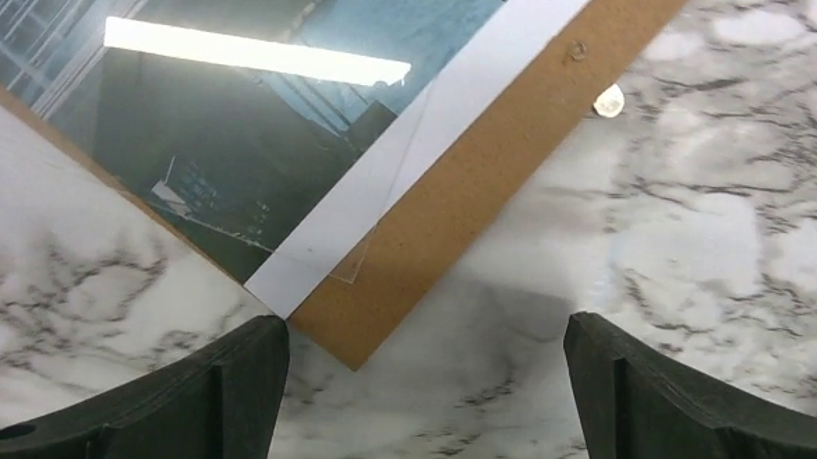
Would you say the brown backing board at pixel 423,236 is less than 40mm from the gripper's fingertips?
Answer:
yes
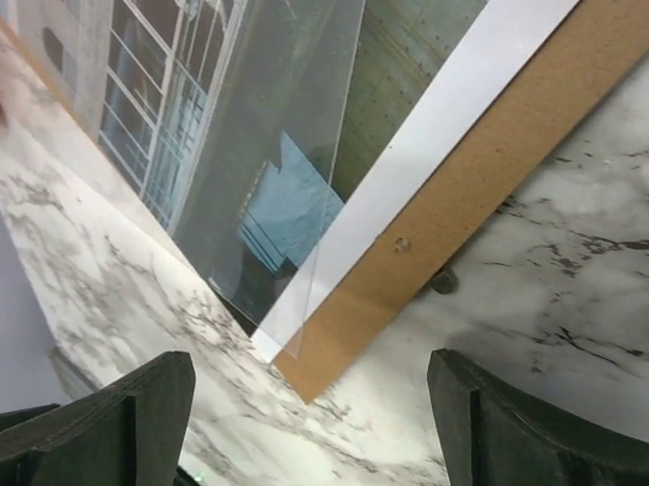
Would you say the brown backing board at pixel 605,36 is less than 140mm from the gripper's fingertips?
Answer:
yes
